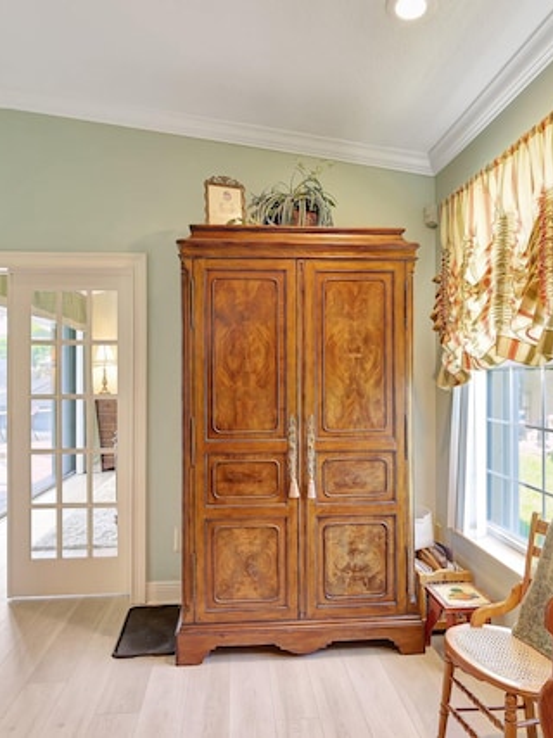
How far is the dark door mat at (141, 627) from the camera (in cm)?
262.9
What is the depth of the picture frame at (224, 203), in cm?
268.4
